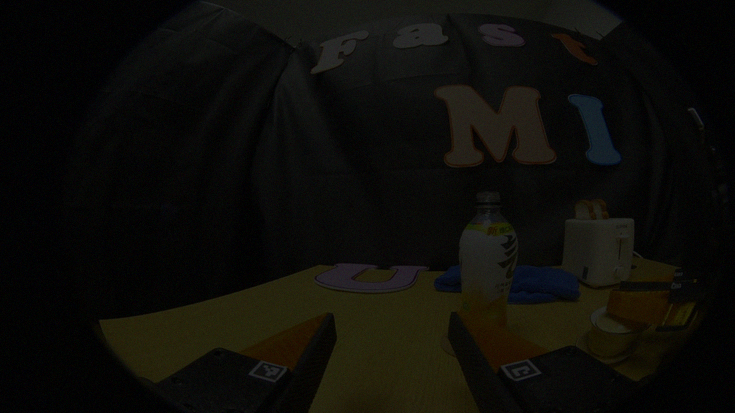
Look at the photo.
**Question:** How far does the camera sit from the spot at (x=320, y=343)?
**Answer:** 0.105 metres.

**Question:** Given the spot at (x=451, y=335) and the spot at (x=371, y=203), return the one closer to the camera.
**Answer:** The spot at (x=451, y=335).

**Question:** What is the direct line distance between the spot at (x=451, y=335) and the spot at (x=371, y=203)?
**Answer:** 0.664 metres.

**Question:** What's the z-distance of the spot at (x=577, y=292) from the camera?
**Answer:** 0.260 metres.

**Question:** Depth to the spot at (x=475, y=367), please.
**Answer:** 0.072 metres.

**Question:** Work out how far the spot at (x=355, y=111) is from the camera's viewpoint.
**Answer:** 0.792 metres.

